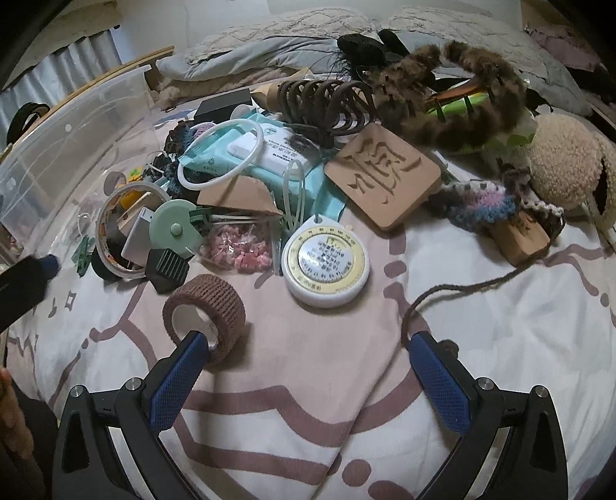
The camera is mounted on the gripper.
Dragging the roll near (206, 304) to the left in the image: away from the centre or toward the centre?
away from the centre
Looking at a see-through print of this image from the printed side, is the roll to the right or left of the round white tape measure?
left
